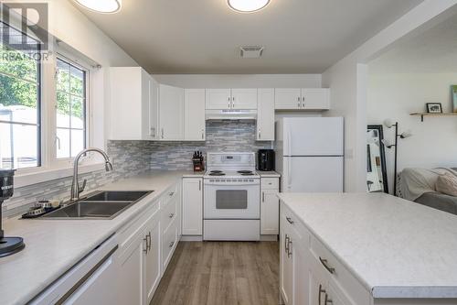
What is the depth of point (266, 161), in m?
3.46
